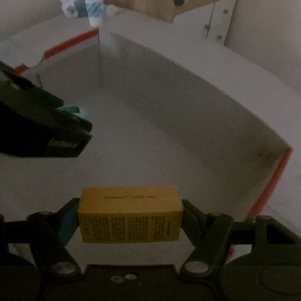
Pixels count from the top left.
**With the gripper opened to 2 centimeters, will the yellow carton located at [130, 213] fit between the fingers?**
No

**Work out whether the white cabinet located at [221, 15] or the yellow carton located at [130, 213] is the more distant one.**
Comparing the white cabinet located at [221, 15] with the yellow carton located at [130, 213], the object at greater depth is the white cabinet.

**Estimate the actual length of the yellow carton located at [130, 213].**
Based on the photo, the length of the yellow carton located at [130, 213] is estimated at 5.8 centimeters.

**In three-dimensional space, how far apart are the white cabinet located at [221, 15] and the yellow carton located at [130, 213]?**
As the crow flies, the white cabinet located at [221, 15] to the yellow carton located at [130, 213] is 94.0 centimeters.

